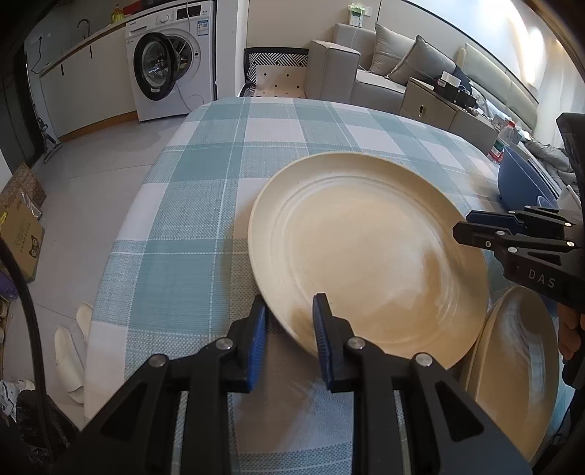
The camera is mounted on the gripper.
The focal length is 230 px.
Q1. In this image, is the grey sofa seen at column 388, row 73 over 81 centimeters away from the camera? Write 1 for yes and 0 for no.
A1. 1

Q2. In this image, is the large cream plate seen at column 366, row 252 over 8.4 centimeters away from the camera? Write 1 for yes and 0 for no.
A2. 1

Q3. In this image, is the teal checked tablecloth seen at column 205, row 205 over 40 centimeters away from the camera? Write 1 for yes and 0 for no.
A3. 0

Q4. In this image, is point column 385, row 61 over 200 centimeters away from the camera? Write 1 for yes and 0 for no.
A4. 0

Q5. In this image, is point column 187, row 253 over 7 centimeters away from the camera? Write 1 for yes and 0 for no.
A5. 1

Q6. In this image, is point column 155, row 78 over 200 centimeters away from the camera? Write 1 for yes and 0 for no.
A6. 0

Q7. Point column 286, row 279 or point column 166, row 134, which one's closer?
A7. Point column 286, row 279

